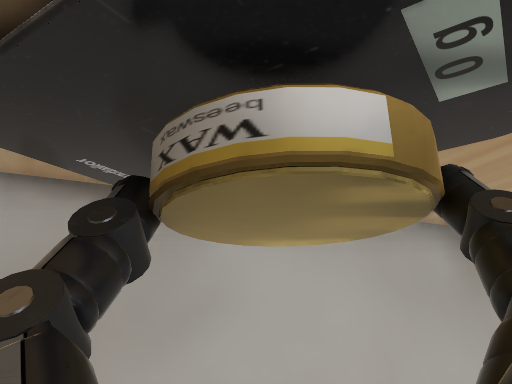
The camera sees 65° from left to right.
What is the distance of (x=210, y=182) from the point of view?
0.316 feet

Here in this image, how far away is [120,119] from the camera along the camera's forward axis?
171mm

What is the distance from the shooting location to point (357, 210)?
0.119 metres

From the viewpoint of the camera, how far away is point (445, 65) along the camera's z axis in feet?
0.462

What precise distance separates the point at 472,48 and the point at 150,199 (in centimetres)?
11.4

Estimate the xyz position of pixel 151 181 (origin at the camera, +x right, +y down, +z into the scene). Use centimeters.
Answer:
(-2.9, -0.3, 11.4)

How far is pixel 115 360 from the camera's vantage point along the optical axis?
0.875 feet

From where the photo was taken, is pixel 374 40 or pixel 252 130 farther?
pixel 374 40

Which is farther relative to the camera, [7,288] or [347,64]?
[347,64]

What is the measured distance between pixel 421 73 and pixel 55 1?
0.121m

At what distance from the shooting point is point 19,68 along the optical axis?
0.137m

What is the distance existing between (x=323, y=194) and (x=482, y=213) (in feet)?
0.137

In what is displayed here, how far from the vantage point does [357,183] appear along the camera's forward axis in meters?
0.097

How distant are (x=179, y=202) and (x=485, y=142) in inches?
8.32

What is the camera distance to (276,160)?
0.089 m

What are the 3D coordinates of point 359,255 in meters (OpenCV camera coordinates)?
(0.098, 0.060, 0.382)

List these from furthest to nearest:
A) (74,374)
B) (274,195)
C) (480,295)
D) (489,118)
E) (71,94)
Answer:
(480,295) > (489,118) > (71,94) > (274,195) > (74,374)

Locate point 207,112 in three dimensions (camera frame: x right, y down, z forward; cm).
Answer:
(-1.2, -1.9, 9.9)

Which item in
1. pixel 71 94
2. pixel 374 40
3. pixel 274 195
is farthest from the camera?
pixel 71 94

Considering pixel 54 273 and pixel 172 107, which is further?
pixel 172 107

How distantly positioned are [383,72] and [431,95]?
0.094ft

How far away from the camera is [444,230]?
0.444 metres

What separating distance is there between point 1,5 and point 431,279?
41.2cm
